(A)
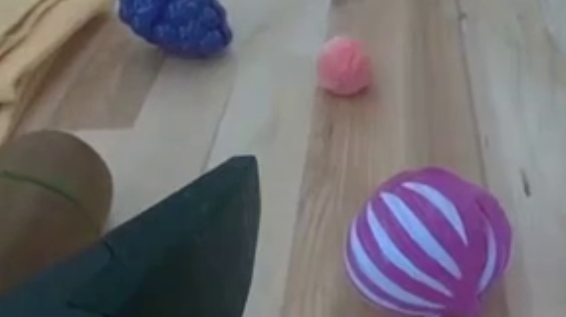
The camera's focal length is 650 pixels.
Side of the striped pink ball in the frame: right.
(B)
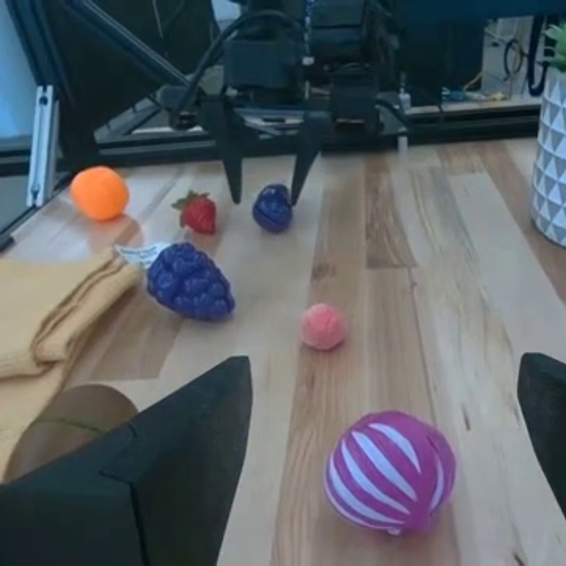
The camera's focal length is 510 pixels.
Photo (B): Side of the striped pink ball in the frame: right.
